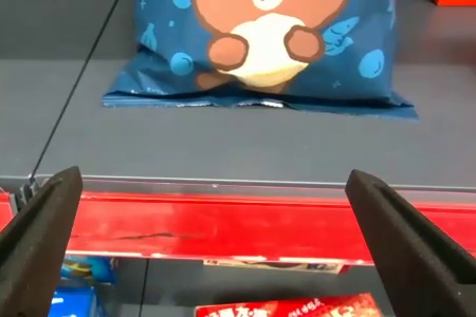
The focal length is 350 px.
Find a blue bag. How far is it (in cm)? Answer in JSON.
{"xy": [293, 53], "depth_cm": 19.5}
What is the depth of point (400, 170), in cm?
19.6
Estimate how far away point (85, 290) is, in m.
0.46
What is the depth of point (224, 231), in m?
0.20
